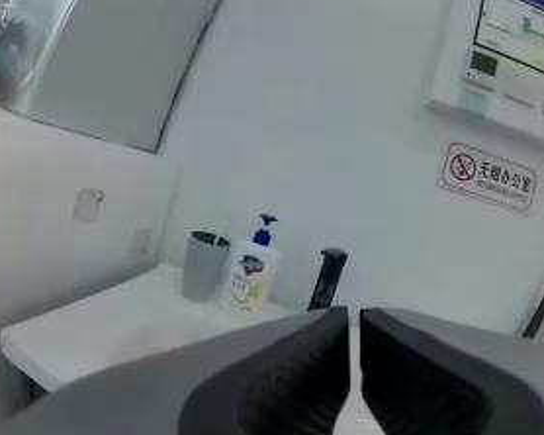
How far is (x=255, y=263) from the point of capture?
562 millimetres

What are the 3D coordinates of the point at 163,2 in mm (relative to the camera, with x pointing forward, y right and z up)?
(540, -259, 440)

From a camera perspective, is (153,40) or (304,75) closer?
(153,40)

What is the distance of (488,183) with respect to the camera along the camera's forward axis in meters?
0.565

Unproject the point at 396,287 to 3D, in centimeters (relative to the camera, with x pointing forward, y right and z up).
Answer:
(63.1, 27.3, -16.7)

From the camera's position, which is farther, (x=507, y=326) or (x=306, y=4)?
(x=306, y=4)

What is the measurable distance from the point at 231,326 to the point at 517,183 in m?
0.709

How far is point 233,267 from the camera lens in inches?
22.63

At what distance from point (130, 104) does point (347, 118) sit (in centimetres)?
48.3

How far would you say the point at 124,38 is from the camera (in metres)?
0.505

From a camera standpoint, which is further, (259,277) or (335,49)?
(335,49)

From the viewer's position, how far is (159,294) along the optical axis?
1.892 ft

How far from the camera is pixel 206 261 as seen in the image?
0.572 meters

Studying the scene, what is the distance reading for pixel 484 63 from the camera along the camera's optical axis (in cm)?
50.6

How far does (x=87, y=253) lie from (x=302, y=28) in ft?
2.225

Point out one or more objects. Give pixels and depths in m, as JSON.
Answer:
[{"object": "grey cup", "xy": [206, 263], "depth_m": 0.574}]

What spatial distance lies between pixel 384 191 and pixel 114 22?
2.127ft

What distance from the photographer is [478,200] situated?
0.574m
